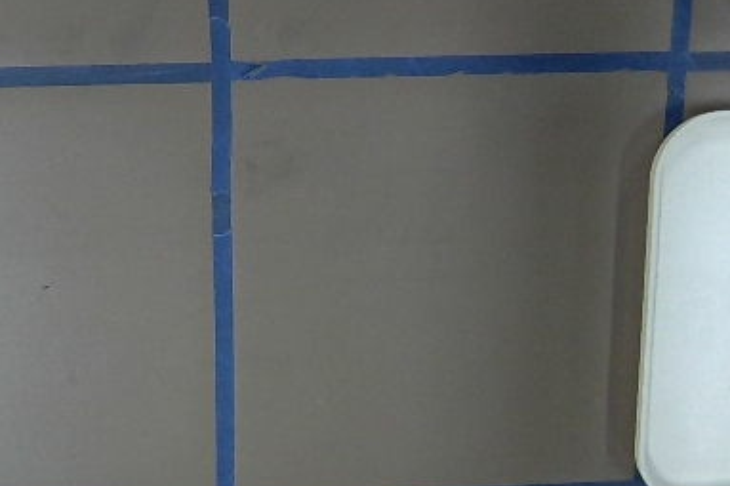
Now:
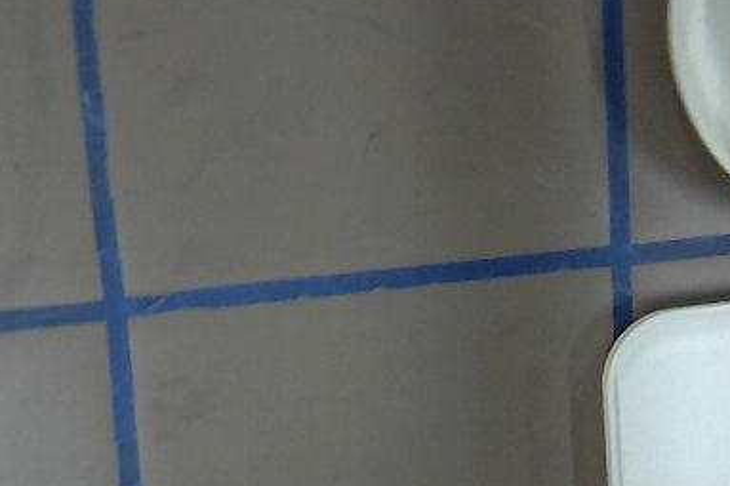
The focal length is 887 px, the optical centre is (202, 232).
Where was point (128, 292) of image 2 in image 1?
[234, 57]
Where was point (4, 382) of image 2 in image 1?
[117, 130]
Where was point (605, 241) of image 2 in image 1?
[665, 47]
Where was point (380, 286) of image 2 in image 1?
[458, 71]
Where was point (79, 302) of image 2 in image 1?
[189, 62]
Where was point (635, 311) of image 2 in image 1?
[685, 113]
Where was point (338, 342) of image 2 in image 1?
[416, 119]
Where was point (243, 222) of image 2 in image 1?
[341, 0]
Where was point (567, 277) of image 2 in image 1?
[627, 77]
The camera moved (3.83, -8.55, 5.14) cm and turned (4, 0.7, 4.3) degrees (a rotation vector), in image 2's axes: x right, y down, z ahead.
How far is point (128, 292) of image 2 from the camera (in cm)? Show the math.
Same point in image 1: (234, 57)
Lens distortion: small
With the camera's turn undone = (234, 57) rotated by (-4, -0.7, -4.3) degrees = (212, 119)
Parallax in y = 119 - 292 = -173 px
Pixels from centre = 119 - 232 = -113 px
Depth = (focal length · move down - pixels from centre · move ahead) / parallax = (887 · (-8.55) - (-113) · 5.14) / (-173) = (-7583.85 - (-580.82)) / (-173) = -7003.03 / (-173) = 40.5 cm
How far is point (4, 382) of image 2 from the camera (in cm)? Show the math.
Same point in image 1: (117, 130)
Lens distortion: small
With the camera's turn undone = (117, 130) rotated by (-4, -0.7, -4.3) degrees = (101, 199)
Parallax in y = 199 - 382 = -183 px
Pixels from centre = 199 - 232 = -33 px
Depth = (focal length · move down - pixels from centre · move ahead) / parallax = (887 · (-8.55) - (-33) · 5.14) / (-183) = (-7583.85 - (-169.62)) / (-183) = -7414.23 / (-183) = 40.5 cm
